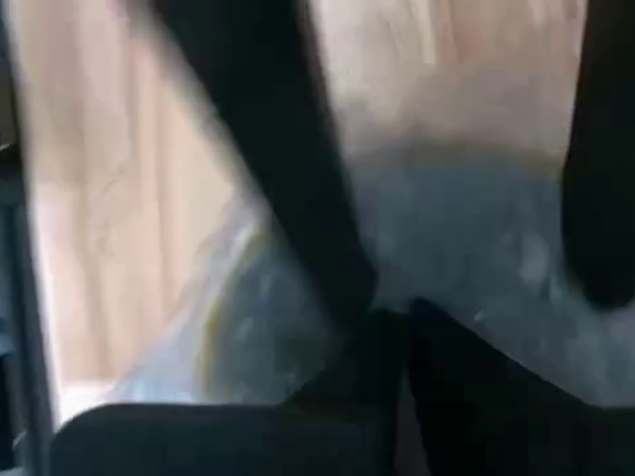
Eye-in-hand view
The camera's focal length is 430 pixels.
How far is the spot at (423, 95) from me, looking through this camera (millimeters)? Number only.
171
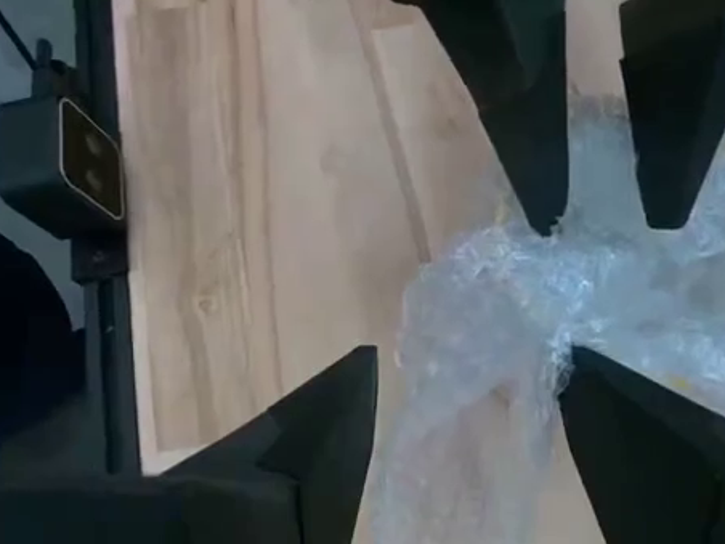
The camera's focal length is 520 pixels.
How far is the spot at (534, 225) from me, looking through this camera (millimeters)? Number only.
129
